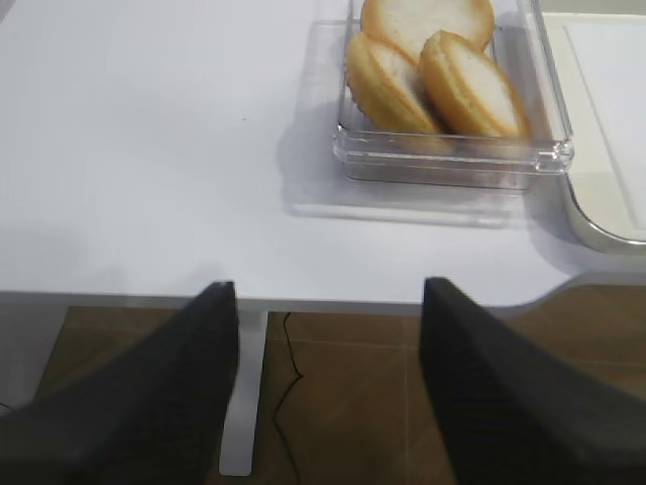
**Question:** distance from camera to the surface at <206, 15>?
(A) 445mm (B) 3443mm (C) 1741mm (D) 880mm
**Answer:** A

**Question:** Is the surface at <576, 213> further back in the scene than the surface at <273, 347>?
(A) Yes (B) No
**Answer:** B

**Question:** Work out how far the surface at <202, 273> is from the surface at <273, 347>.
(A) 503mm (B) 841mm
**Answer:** B

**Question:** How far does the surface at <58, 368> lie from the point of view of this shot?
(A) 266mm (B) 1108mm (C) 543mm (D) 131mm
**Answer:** B

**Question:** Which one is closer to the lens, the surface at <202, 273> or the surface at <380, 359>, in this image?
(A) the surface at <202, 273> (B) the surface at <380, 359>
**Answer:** A

